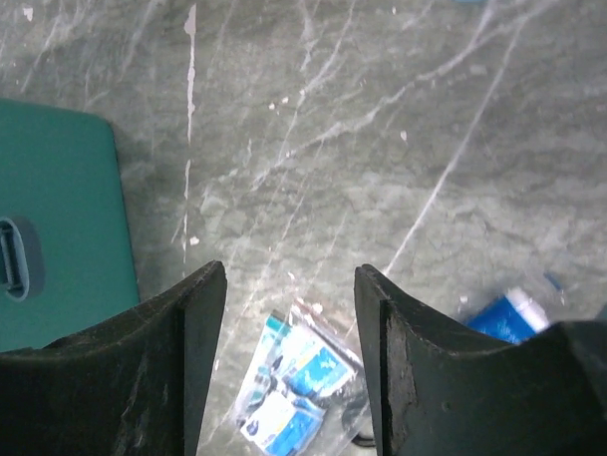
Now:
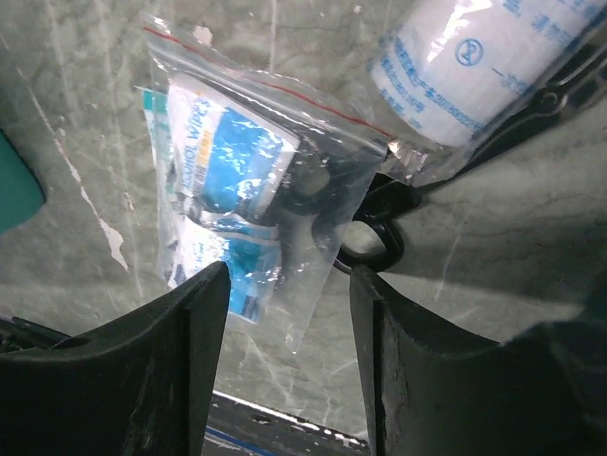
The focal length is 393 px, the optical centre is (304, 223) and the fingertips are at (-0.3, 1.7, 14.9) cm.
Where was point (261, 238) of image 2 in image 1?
[315, 414]
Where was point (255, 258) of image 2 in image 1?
[308, 425]
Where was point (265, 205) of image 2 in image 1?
[323, 397]
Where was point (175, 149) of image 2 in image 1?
[284, 354]
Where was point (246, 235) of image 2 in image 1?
[308, 411]
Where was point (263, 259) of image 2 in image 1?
[311, 427]
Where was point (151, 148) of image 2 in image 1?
[256, 343]
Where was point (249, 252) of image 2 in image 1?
[306, 421]
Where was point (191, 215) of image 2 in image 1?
[282, 392]
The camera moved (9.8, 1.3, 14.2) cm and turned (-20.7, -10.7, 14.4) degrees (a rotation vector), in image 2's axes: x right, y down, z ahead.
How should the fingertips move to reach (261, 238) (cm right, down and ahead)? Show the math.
Match in image 1: (315, 414)
Lens distortion: small
Without the rotation = (315, 414) rotated by (20.7, 10.7, -14.4) degrees = (412, 246)
Shift in x = 412 − 261 = 151 px
Pixels from centre = 412 − 304 = 108 px
Depth = (focal length × move right − pixels from centre × move ahead) ÷ shift = (393 × 9.8 − 108 × 14.2) ÷ 151 = (3851.4 − 1533.6) ÷ 151 = 2317.8 ÷ 151 = 15.3 cm
Right of the camera = (x − centre x) × depth ÷ focal length = (261 − 304) × 15.3 ÷ 393 = -1.7 cm
Down from the camera = (y − centre y) × depth ÷ focal length = (238 − 223) × 15.3 ÷ 393 = 0.6 cm
From the fingertips = (right, down, depth) − fingertips = (-1.7, 0.6, 15.3) − (-0.3, 1.7, 14.9) = (-1.4, -1.1, 0.4) cm
Between the fingers? maybe
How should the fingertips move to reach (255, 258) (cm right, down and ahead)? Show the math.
Match in image 1: (308, 425)
Lens distortion: small
Without the rotation = (308, 425) rotated by (20.7, 10.7, -14.4) degrees = (408, 256)
Shift in x = 408 − 255 = 153 px
Pixels from centre = 408 − 304 = 104 px
Depth = (focal length × move right − pixels from centre × move ahead) ÷ shift = (393 × 9.8 − 104 × 14.2) ÷ 153 = (3851.4 − 1476.8) ÷ 153 = 2374.6 ÷ 153 = 15.5 cm
Right of the camera = (x − centre x) × depth ÷ focal length = (255 − 304) × 15.5 ÷ 393 = -1.9 cm
Down from the camera = (y − centre y) × depth ÷ focal length = (258 − 223) × 15.5 ÷ 393 = 1.4 cm
From the fingertips = (right, down, depth) − fingertips = (-1.9, 1.4, 15.5) − (-0.3, 1.7, 14.9) = (-1.6, -0.3, 0.6) cm
Between the fingers? maybe
